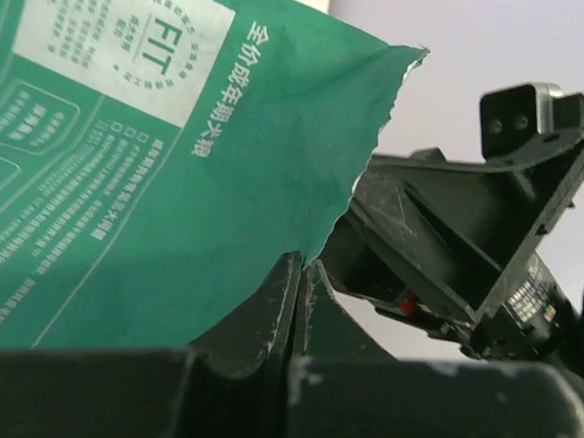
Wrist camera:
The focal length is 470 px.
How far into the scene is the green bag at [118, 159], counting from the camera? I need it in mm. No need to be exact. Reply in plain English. 191 millimeters from the camera.
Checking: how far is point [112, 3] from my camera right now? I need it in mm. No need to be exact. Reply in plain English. It's roughly 195 millimeters from the lens.
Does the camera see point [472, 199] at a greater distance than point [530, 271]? no
